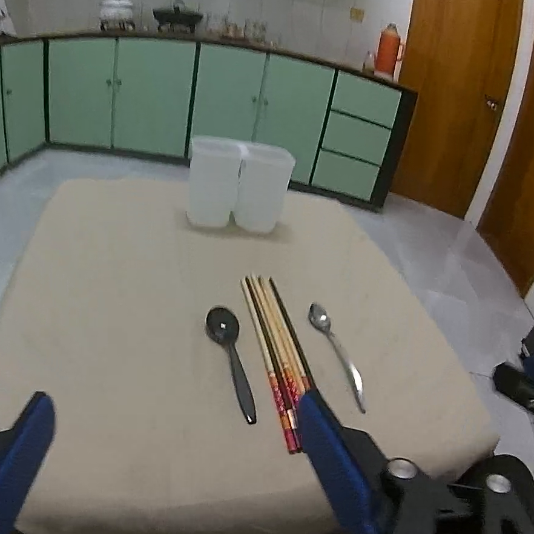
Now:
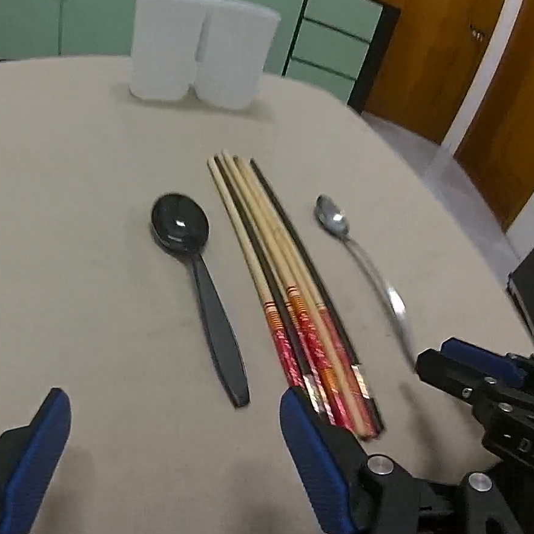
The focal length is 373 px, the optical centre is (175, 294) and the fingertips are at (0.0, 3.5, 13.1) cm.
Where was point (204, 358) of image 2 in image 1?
[233, 400]
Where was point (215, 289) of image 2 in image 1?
[241, 364]
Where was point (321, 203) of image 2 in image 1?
[312, 309]
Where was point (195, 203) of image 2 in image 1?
[232, 313]
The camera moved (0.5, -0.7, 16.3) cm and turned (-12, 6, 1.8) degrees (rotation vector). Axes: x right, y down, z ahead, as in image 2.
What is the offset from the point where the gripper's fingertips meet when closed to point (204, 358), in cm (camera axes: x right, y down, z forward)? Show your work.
In image 1: (233, 400)
Lens distortion: too large to triangulate
Depth ≈ 18.0 cm
Right of the camera = (x - centre x) · depth / focal length = (204 - 175) · 18.0 / 373 = 1.4 cm
Down from the camera = (y - centre y) · depth / focal length = (358 - 294) · 18.0 / 373 = 3.1 cm
From the fingertips = (right, down, depth) - fingertips = (1.4, 3.1, 18.0) - (0.0, 3.5, 13.1) = (1.4, -0.4, 4.9) cm
Is that point where the fingertips would close? no
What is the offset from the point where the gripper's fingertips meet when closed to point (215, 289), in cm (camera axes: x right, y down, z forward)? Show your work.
In image 1: (241, 364)
Lens distortion: too large to triangulate
Depth ≈ 20.4 cm
Right of the camera = (x - centre x) · depth / focal length = (215 - 175) · 20.4 / 373 = 2.2 cm
Down from the camera = (y - centre y) · depth / focal length = (289 - 294) · 20.4 / 373 = -0.3 cm
From the fingertips = (right, down, depth) - fingertips = (2.2, -0.3, 20.4) - (0.0, 3.5, 13.1) = (2.2, -3.8, 7.3) cm
Is that point where the fingertips would close? no
